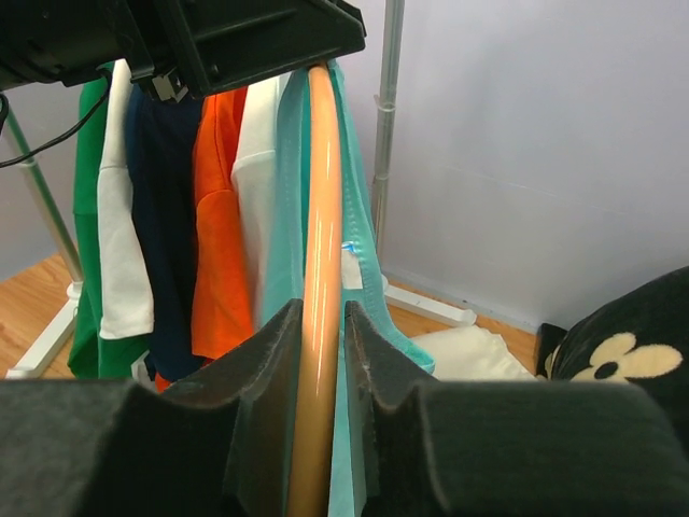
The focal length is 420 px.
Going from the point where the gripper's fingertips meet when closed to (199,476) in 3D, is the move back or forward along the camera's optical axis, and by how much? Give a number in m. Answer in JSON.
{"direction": "back", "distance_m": 0.100}

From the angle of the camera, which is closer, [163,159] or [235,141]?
[235,141]

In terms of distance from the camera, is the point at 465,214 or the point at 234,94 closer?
the point at 234,94

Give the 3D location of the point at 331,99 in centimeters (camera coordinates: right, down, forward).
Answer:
(-0.4, -6.7, 17.9)

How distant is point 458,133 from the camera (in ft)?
2.096

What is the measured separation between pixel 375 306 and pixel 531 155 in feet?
1.530

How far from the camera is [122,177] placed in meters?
0.323

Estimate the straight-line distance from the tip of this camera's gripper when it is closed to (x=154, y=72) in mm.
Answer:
120

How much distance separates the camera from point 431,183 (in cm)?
70.6

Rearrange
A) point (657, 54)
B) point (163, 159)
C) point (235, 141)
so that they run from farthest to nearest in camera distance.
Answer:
point (657, 54)
point (163, 159)
point (235, 141)

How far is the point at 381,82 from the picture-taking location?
49.8cm

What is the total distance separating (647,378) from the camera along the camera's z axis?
13.90 inches

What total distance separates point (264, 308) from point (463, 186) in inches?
18.76

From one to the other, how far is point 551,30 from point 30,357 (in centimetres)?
83.4

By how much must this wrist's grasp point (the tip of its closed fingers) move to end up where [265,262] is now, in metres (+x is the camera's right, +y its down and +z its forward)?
(-0.052, -0.015, 0.176)

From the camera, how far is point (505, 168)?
63.2 centimetres

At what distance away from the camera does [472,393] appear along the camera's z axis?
34mm

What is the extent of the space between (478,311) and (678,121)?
0.402 meters

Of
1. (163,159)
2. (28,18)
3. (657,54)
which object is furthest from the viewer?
(657,54)

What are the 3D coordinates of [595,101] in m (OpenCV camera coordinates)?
(0.326, -0.197, 0.530)

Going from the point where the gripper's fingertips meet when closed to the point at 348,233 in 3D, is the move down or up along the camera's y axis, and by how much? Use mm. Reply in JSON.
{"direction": "up", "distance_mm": 32}

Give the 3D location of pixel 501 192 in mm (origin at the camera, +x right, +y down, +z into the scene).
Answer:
(250, -100, 654)

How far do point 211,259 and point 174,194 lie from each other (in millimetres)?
84

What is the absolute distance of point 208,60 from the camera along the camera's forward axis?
19.0cm

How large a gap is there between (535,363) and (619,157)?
0.324 meters

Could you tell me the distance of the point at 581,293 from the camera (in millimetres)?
672

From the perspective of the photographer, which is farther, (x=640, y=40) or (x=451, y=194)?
(x=451, y=194)
